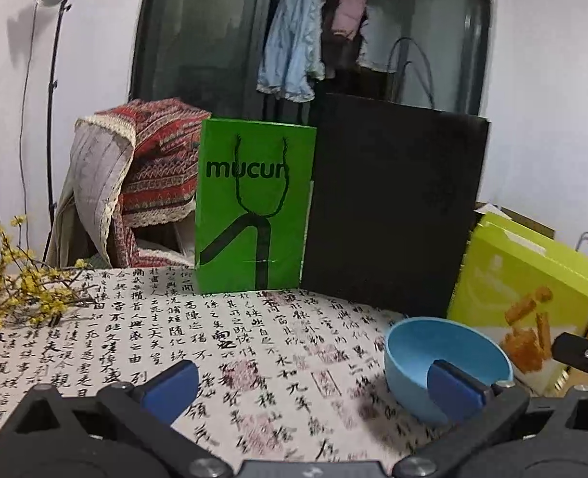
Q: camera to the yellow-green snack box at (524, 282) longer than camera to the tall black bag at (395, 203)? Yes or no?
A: No.
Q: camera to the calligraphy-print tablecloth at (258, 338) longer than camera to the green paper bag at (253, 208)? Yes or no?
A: No.
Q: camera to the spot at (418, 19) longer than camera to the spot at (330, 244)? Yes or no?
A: Yes.
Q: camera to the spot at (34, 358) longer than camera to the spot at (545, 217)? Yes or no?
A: No.
